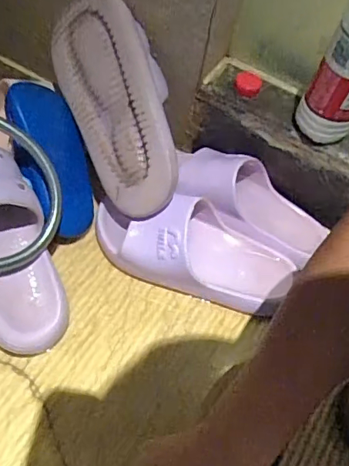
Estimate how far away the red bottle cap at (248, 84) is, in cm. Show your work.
Endpoints: (234, 83), (262, 83)
True size ~ 3.3 cm
Apparent size = 262 - 234 = 28 px
Focal length ~ 490 px
Depth = focal length * true size / apparent size = 490 * 3.3 / 28 = 57.8 cm
